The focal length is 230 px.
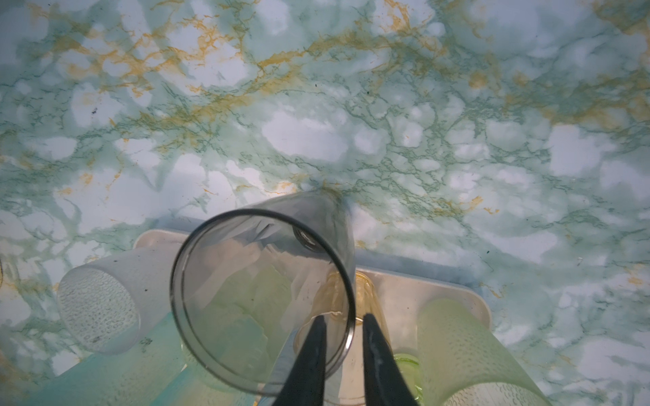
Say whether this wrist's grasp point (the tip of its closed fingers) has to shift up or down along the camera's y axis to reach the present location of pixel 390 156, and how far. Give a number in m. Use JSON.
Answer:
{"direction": "up", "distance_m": 0.087}

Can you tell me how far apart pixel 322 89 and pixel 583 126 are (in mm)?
232

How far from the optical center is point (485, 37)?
0.636 ft

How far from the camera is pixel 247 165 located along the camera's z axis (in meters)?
0.233

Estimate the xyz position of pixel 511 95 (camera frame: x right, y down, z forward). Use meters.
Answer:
(0.146, -0.083, 0.199)

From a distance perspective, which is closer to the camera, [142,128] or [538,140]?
[538,140]

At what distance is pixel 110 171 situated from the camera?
250mm

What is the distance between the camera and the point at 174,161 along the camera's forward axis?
9.49 inches

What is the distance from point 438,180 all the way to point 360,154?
7.7 centimetres

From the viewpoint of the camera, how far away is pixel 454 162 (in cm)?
21.3

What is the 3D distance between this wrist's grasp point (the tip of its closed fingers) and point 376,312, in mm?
157

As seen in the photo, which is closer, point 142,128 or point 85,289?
point 85,289

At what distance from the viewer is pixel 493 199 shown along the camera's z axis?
21.4cm

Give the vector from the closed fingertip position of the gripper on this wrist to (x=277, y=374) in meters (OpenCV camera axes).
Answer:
(-0.031, 0.030, 0.016)

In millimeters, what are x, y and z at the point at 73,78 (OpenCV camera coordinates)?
(-281, -115, 237)

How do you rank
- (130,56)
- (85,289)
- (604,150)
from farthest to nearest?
(130,56) > (604,150) > (85,289)

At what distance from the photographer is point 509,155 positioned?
207 millimetres

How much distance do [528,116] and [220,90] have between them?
286 mm

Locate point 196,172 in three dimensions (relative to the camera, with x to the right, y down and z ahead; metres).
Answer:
(-0.155, -0.024, 0.240)

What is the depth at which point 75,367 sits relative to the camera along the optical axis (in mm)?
186

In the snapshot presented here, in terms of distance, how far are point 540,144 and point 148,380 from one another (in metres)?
0.394

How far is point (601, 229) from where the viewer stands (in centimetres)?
20.9

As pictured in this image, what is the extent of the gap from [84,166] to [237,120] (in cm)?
18.9

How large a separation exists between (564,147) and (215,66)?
329mm

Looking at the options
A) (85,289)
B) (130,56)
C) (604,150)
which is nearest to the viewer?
(85,289)

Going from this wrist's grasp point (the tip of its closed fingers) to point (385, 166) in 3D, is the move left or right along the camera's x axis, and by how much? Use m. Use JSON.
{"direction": "right", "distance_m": 0.042}
